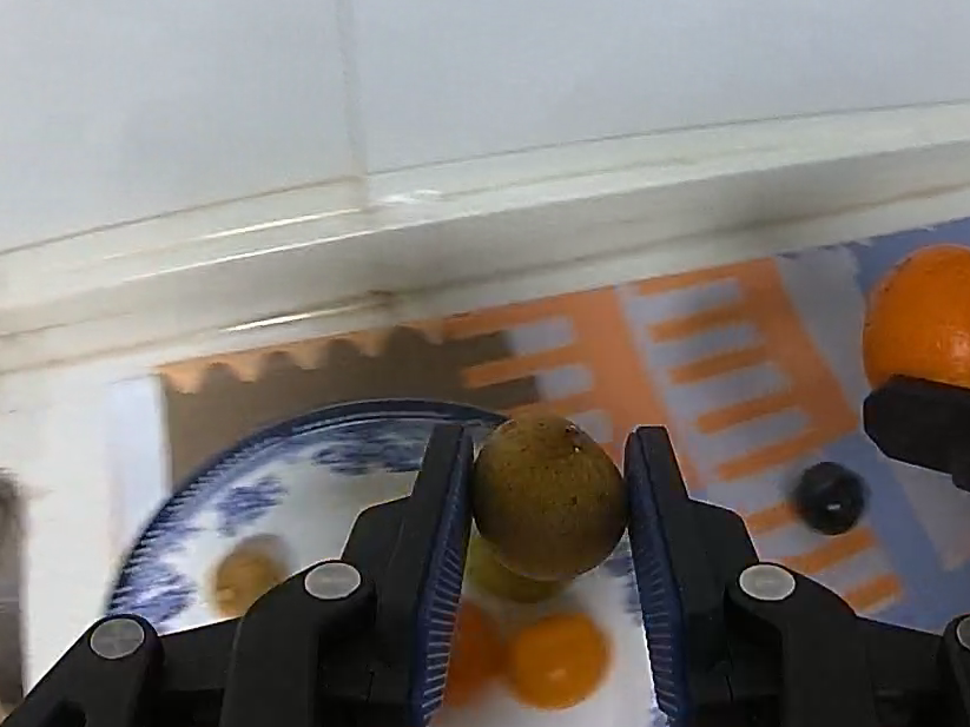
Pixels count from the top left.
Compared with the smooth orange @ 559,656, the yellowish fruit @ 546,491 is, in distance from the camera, closer.
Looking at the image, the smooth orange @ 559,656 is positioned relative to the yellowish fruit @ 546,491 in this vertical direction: down.
